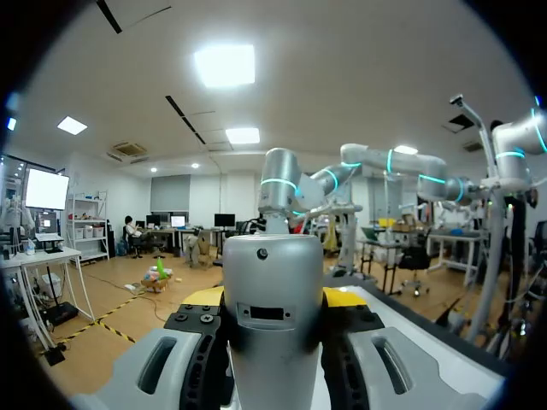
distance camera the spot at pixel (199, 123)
about 2.53 meters
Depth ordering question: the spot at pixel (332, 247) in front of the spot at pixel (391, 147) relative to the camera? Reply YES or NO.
NO
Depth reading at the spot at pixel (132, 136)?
about 2.37 meters
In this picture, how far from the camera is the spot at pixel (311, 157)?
about 4.24 meters
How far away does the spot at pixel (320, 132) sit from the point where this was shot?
about 3.05 meters
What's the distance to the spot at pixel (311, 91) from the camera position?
about 1.92 meters
